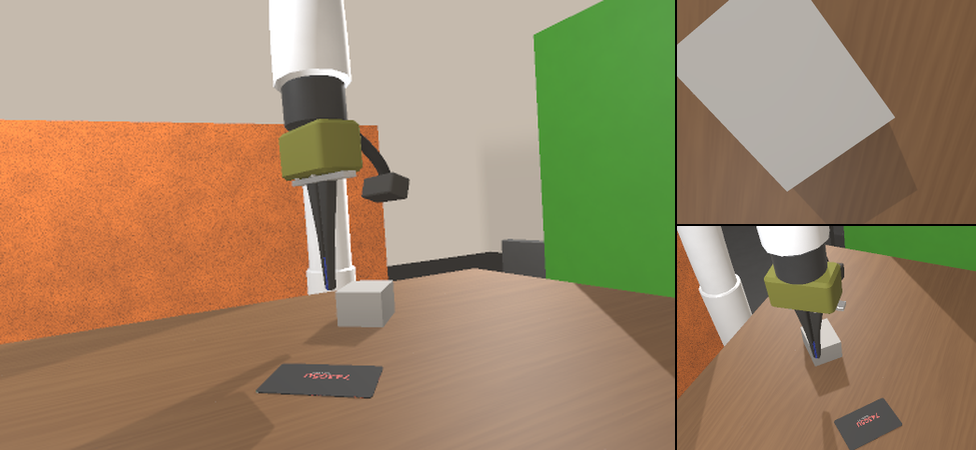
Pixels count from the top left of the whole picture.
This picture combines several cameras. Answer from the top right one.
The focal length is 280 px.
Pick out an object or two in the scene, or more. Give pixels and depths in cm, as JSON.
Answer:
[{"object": "block", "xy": [780, 85], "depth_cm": 9.7}]

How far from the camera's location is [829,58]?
3.71 inches

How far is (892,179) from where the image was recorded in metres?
0.152

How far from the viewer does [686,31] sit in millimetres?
127

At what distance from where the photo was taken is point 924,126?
0.469ft

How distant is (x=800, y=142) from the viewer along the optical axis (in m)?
0.104

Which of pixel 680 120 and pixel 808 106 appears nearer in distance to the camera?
pixel 808 106

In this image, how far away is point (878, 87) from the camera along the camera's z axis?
13.6 centimetres

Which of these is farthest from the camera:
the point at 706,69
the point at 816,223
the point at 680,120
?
the point at 816,223

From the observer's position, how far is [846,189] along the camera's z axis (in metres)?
0.154

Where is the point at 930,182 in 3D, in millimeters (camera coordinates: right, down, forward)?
(57, 39, 153)

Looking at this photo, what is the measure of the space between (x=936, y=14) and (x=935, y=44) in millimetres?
13

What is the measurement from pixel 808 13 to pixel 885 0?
0.164 feet

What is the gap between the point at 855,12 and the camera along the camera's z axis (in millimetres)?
125

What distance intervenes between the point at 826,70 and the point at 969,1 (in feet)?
0.258

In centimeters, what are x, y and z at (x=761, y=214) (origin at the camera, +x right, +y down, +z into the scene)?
(-3.6, 5.7, 15.8)

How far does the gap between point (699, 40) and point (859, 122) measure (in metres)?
0.060
